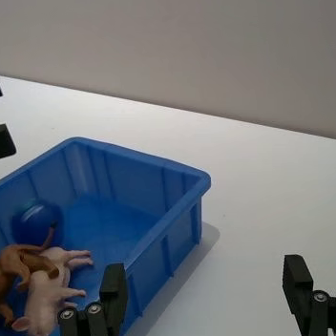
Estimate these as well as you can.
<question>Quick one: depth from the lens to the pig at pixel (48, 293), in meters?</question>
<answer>0.295m</answer>
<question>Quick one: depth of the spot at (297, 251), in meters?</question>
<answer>0.346m</answer>
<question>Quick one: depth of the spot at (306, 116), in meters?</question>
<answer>0.524m</answer>
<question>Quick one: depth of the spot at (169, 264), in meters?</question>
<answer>0.322m</answer>
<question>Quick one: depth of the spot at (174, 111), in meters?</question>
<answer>0.612m</answer>
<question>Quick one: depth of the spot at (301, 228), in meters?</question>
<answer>0.371m</answer>
